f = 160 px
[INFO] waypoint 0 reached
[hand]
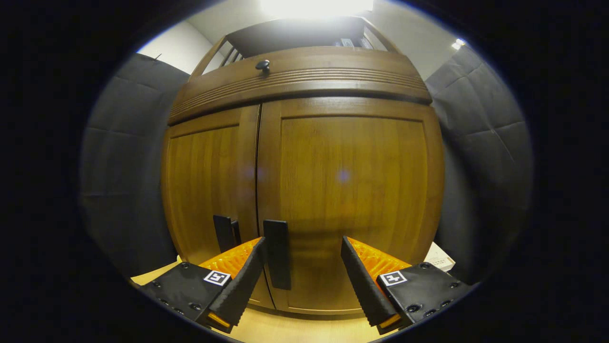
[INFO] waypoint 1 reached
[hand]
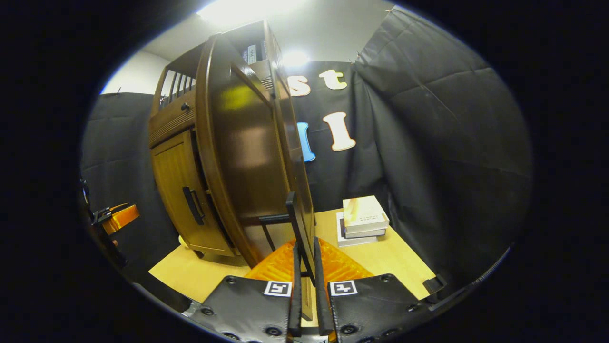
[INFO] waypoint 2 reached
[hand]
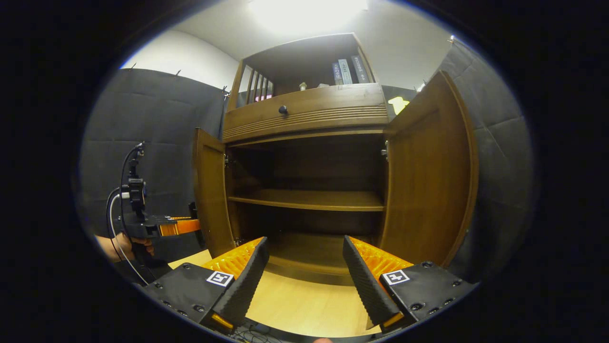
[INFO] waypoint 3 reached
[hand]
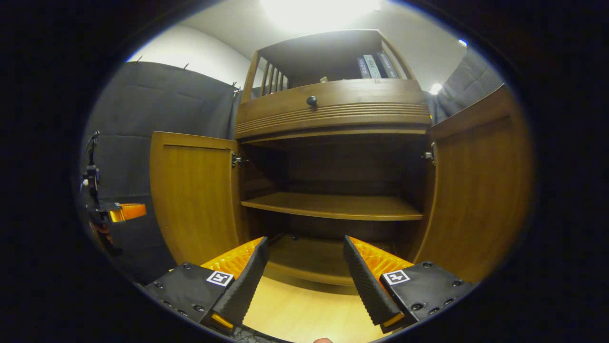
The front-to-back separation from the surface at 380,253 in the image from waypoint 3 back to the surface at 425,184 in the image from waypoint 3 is 196 mm.
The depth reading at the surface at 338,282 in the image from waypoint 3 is 383 mm.
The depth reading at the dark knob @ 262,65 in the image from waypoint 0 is 190 mm.
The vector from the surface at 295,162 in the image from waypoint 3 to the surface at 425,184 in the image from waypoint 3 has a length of 608 mm.
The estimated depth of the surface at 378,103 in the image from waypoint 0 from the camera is 177 mm.
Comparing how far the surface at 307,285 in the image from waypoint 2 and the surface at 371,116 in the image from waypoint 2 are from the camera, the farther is the surface at 307,285 in the image from waypoint 2.
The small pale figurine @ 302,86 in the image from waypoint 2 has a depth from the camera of 645 mm.
